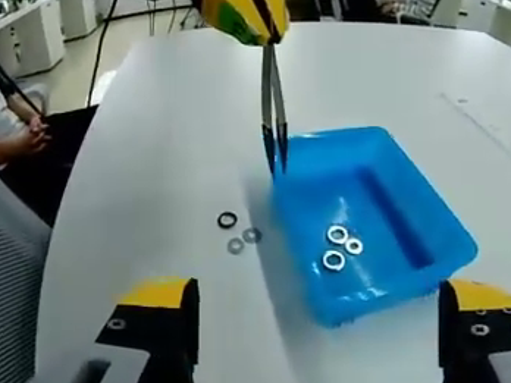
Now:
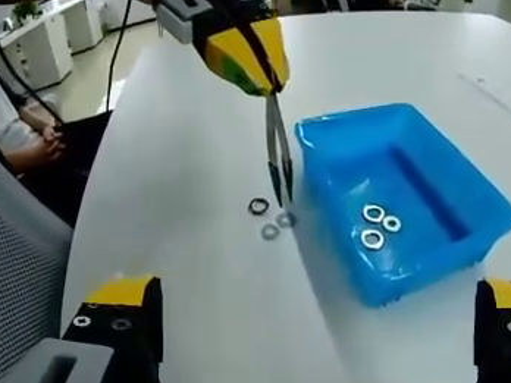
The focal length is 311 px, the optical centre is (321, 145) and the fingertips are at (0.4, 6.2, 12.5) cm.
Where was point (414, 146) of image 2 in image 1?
[386, 170]
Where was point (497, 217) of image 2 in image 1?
[458, 249]
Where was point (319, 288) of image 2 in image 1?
[278, 305]
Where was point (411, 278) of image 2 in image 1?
[369, 301]
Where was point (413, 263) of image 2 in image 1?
[372, 287]
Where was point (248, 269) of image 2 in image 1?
[214, 282]
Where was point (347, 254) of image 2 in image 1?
[307, 274]
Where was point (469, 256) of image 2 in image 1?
[428, 284]
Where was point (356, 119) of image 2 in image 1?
[330, 140]
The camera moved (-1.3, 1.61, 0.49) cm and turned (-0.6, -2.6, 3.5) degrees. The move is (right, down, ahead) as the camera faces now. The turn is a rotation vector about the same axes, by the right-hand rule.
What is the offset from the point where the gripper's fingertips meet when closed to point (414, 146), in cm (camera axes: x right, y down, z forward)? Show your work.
Same point in image 1: (386, 170)
Lens distortion: small
Corrected for the turn = (386, 170) rotated by (0.6, 2.6, -3.5) degrees = (402, 162)
Disparity in y = 162 - 146 = 16 px
Pixels from centre = 162 - 145 = 17 px
Depth = (focal length × move down - pixels from centre × move ahead) / disparity = (311 × 1.61 - 17 × 0.49) / 16 = (500.71 - 8.33) / 16 = 492.38 / 16 = 30.8 cm
Right of the camera ≈ 9.5 cm
Down from the camera ≈ 0.1 cm
From the fingertips = (right, down, depth) - fingertips = (9.5, 0.1, 30.8) - (0.4, 6.2, 12.5) = (9.1, -6.1, 18.3) cm
Between the fingers? no
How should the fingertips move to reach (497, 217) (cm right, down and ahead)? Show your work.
Same point in image 1: (458, 249)
Lens distortion: too large to triangulate
Depth by eye ≈ 20.0 cm
Right of the camera ≈ 13.0 cm
Down from the camera ≈ 5.4 cm
From the fingertips = (right, down, depth) - fingertips = (13.0, 5.4, 20.0) - (0.4, 6.2, 12.5) = (12.6, -0.8, 7.5) cm
Between the fingers? no
